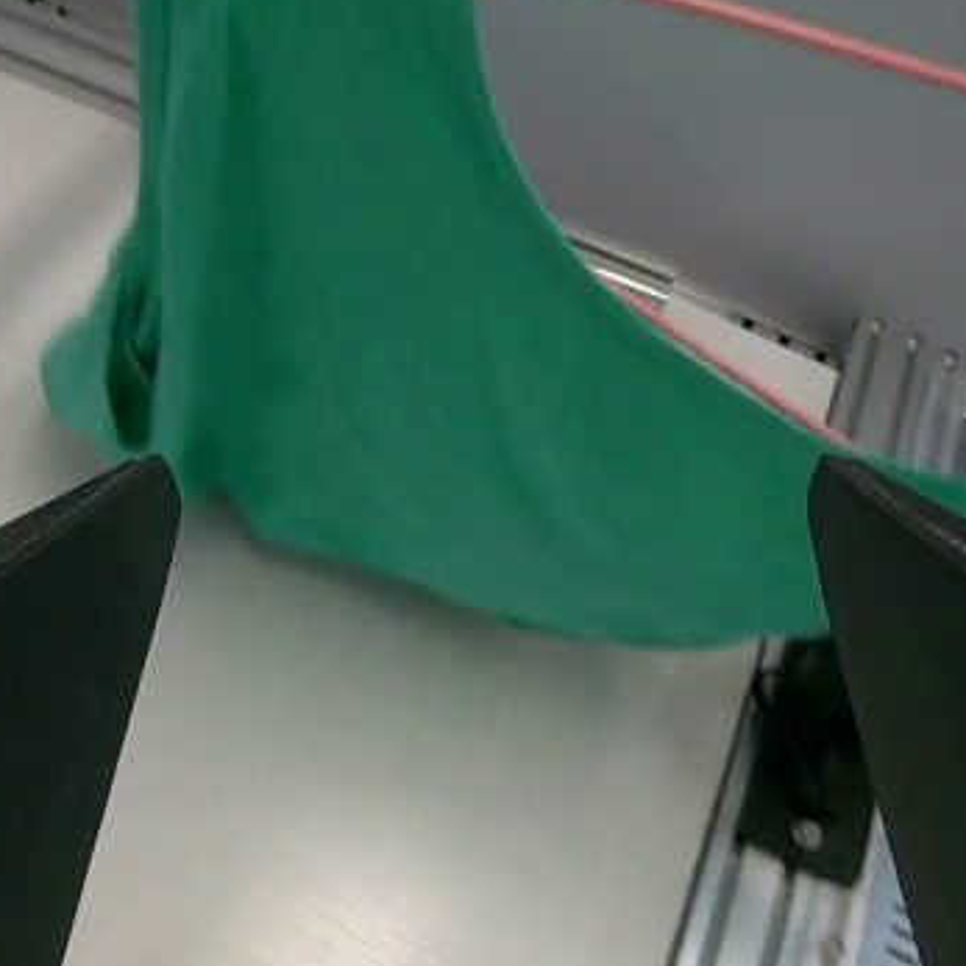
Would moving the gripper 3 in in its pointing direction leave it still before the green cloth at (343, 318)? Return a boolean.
True
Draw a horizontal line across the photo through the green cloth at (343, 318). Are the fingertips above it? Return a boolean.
False
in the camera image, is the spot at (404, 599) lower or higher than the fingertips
Lower
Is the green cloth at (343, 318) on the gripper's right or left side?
left
